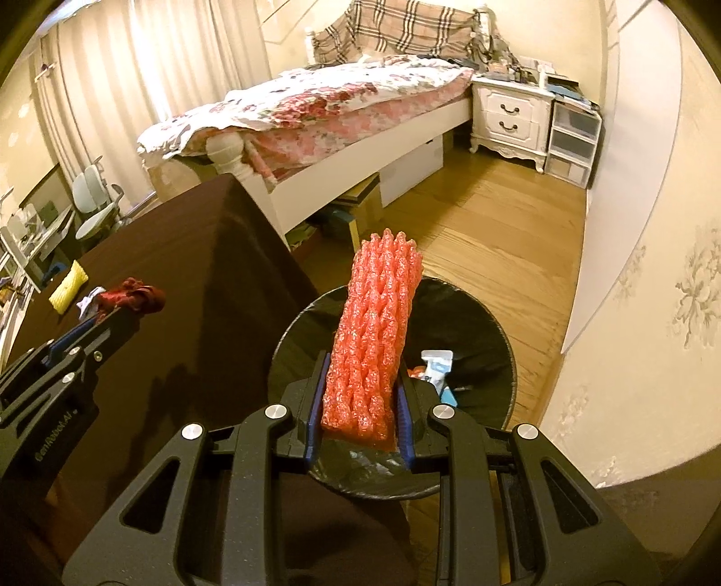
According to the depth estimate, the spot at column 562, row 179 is 1.32 meters from the camera.
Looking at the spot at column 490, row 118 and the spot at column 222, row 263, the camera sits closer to the spot at column 222, row 263.
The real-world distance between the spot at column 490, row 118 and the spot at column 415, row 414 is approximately 1.87 meters.
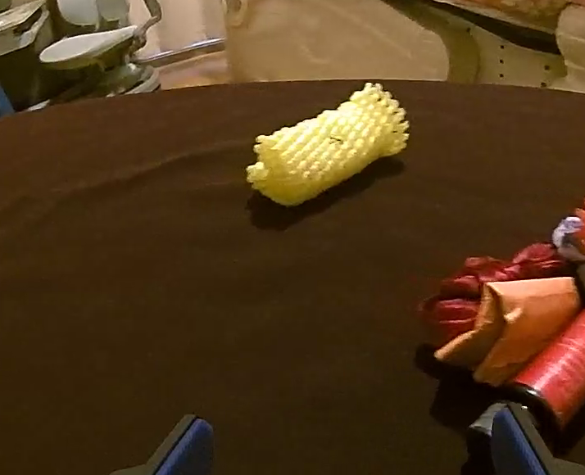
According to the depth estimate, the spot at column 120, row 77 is 2.20 meters from the camera.
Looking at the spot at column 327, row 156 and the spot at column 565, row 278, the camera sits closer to the spot at column 565, row 278.
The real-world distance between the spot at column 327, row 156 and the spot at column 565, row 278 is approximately 0.13 meters.
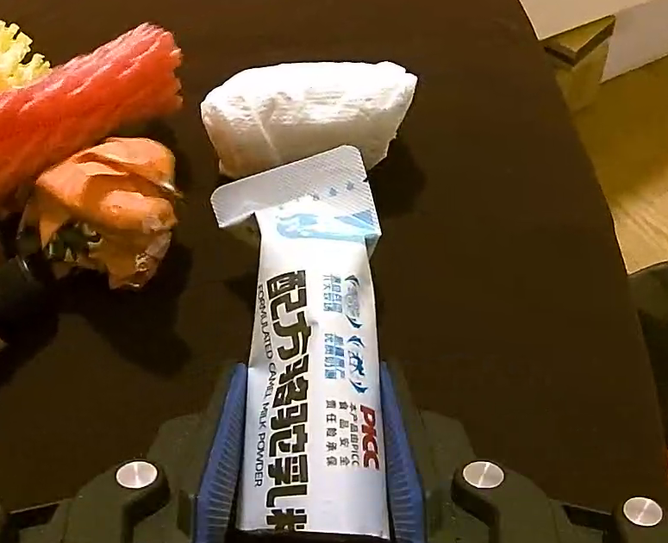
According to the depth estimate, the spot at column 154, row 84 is 0.16 meters from the camera.
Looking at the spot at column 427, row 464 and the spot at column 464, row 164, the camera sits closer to the spot at column 427, row 464.
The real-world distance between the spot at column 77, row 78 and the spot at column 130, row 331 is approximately 0.08 meters.
